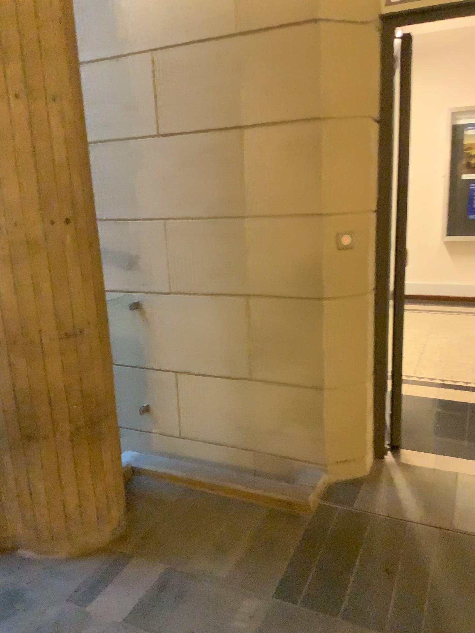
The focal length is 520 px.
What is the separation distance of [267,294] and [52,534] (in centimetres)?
140

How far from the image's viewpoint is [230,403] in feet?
9.01

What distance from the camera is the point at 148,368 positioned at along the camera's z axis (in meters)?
2.92

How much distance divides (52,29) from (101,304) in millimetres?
1007

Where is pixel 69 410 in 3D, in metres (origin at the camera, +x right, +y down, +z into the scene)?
(-0.66, 0.40, 2.07)

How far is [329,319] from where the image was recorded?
2.44 meters

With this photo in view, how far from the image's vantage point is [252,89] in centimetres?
231

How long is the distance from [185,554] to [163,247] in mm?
1441

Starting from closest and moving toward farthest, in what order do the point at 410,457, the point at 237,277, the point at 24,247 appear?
the point at 24,247 < the point at 237,277 < the point at 410,457

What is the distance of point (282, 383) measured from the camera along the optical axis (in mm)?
2588

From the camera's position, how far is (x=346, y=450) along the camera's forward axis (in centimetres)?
263

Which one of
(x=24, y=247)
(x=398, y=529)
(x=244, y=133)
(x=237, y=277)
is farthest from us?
(x=237, y=277)

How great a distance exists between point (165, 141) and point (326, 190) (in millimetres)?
832

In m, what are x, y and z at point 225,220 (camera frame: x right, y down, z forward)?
(-0.05, -0.43, 2.51)

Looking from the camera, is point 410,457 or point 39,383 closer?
point 39,383

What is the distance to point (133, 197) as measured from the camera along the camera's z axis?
2703mm

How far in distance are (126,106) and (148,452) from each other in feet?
6.14

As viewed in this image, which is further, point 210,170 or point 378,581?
point 210,170

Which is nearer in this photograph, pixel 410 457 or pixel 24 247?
pixel 24 247

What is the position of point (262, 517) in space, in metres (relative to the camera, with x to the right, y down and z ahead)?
(0.12, 0.93, 2.35)

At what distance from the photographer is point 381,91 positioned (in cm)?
236

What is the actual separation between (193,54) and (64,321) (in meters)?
1.35

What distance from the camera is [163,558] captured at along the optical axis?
6.94 feet
